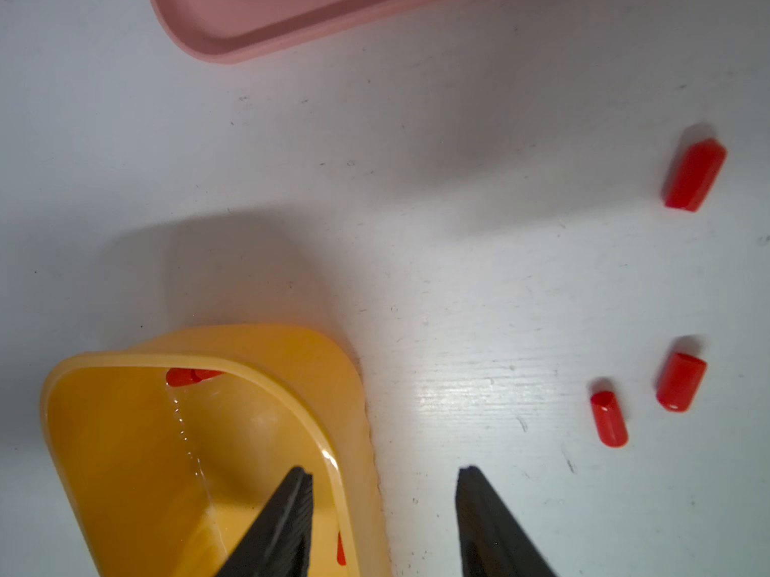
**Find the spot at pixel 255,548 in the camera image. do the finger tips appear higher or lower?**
The finger tips are higher in the camera image.

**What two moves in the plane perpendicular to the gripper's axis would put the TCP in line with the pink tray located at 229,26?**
Move the gripper 7.1 cm left and 12.0 cm up.

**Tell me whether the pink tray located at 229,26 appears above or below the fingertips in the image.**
The pink tray located at 229,26 appears above the fingertips in the image.

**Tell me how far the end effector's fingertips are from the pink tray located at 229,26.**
I'd put it at 19.1 cm.

